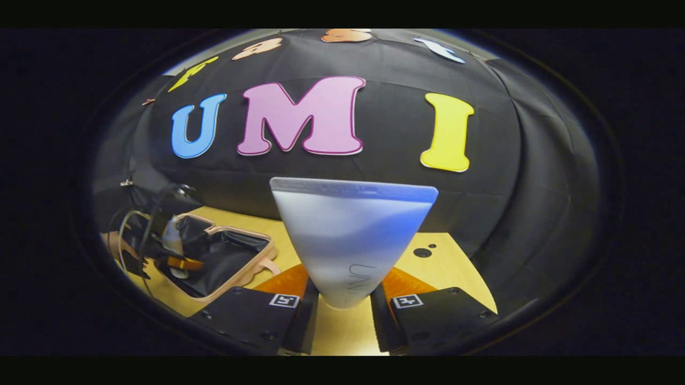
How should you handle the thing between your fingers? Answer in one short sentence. Keep a steady, gentle grip so it doesn't slip or get crushed.
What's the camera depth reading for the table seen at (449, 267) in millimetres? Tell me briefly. Estimated at 330 millimetres.
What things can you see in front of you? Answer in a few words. Gripper, held item, open case, table, letters, black cloth
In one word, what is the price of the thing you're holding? Unknown
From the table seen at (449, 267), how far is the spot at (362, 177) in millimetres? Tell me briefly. 375 millimetres
